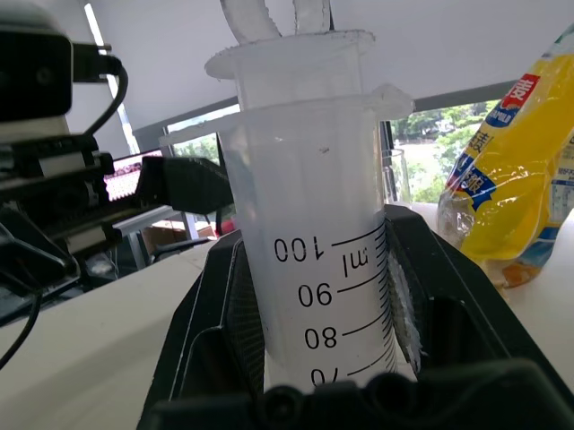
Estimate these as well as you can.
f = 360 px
Input: What distance separates the syringe barrel at pixel (313, 233) from the camera? Give it in inches.
Output: 2.8 in
Input: depth from camera for the surface at (326, 286)
Give it in inches.
Output: 2.9 in
Input: Who is nearer to the camera, the surface at (463, 187) or the surface at (541, 98)?
Output: The surface at (541, 98)
